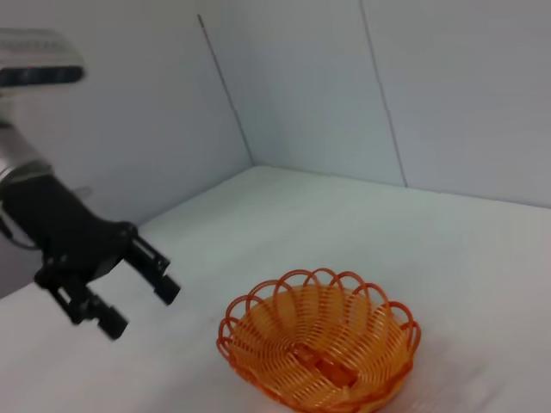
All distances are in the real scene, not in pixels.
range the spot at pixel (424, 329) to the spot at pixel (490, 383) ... 8 cm
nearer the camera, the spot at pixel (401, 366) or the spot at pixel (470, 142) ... The spot at pixel (401, 366)
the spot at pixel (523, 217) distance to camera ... 51 cm
